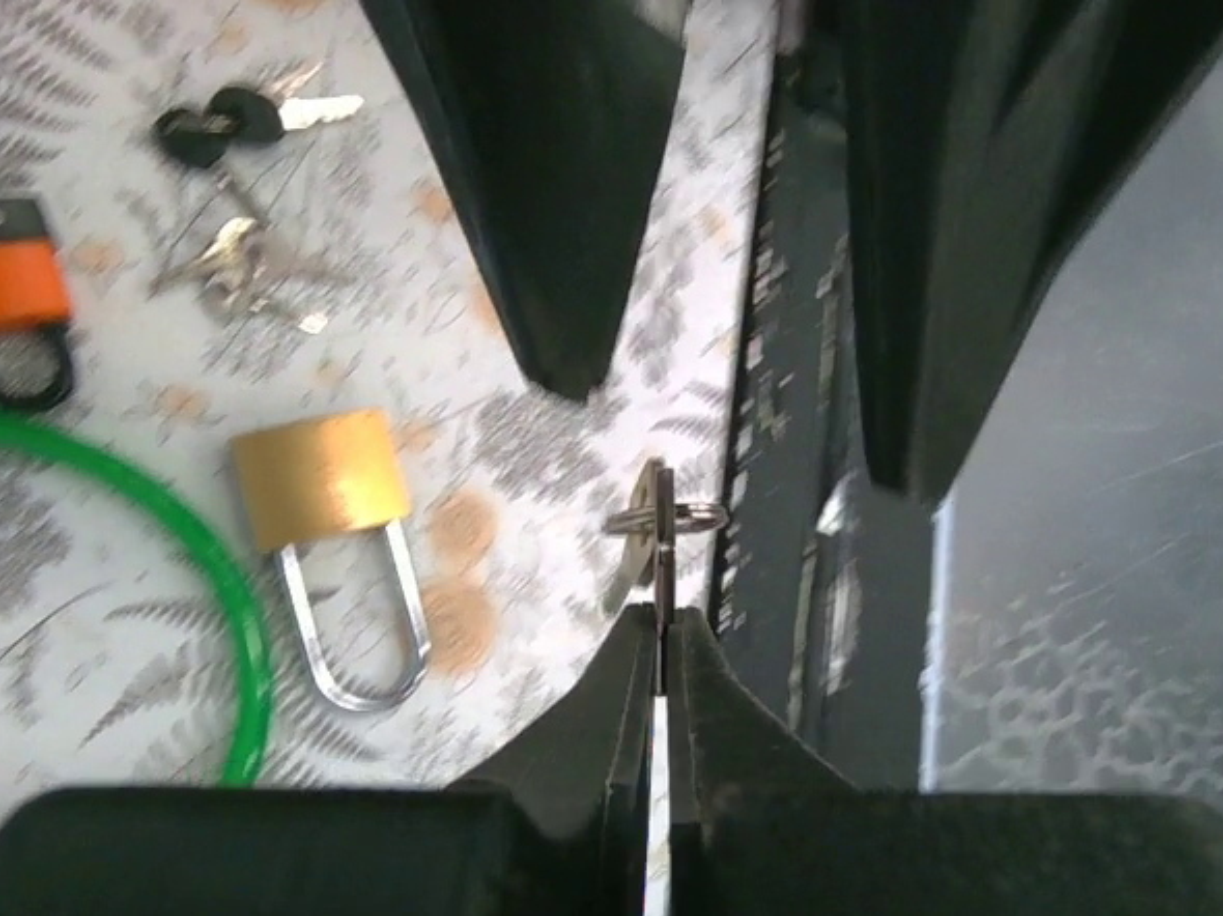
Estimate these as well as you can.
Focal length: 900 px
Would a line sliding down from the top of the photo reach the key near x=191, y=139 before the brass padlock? Yes
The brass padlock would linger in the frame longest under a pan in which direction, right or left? Left
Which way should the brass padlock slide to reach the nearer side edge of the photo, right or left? Left
